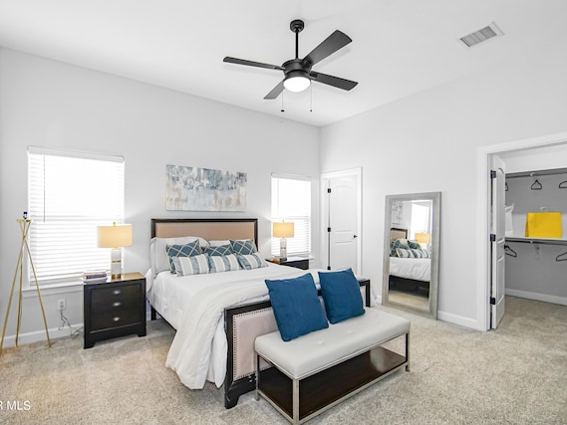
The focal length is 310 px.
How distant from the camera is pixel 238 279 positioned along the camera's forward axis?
3.27m

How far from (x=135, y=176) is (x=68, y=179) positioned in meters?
0.72

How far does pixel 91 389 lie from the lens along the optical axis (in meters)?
2.44

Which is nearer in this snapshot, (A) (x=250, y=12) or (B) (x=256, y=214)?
(A) (x=250, y=12)

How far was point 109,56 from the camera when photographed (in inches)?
134

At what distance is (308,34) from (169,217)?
286cm

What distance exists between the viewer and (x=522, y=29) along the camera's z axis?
2.93 m

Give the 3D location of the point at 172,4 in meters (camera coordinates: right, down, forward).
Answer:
(-0.93, -1.75, 2.58)

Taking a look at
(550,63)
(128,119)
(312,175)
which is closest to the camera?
(550,63)

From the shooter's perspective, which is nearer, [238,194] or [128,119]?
[128,119]

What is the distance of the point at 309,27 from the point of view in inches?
113

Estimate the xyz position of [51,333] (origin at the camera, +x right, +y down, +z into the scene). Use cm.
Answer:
(-260, 136, 342)

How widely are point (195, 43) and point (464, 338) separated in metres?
4.34

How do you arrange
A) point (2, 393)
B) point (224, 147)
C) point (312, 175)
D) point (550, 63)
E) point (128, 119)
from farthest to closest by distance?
point (312, 175) > point (224, 147) > point (128, 119) > point (550, 63) > point (2, 393)

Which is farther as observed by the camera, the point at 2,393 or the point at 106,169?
the point at 106,169

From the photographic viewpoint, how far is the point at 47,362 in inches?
113

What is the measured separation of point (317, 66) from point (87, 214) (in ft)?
10.7

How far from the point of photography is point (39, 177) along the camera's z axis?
135 inches

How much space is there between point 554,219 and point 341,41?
193 inches

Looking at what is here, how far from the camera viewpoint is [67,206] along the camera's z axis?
11.7 feet

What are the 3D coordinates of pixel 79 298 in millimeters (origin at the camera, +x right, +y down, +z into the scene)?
(-2414, 1012, 3616)

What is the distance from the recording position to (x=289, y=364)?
1984mm

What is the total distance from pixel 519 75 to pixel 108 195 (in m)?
5.01
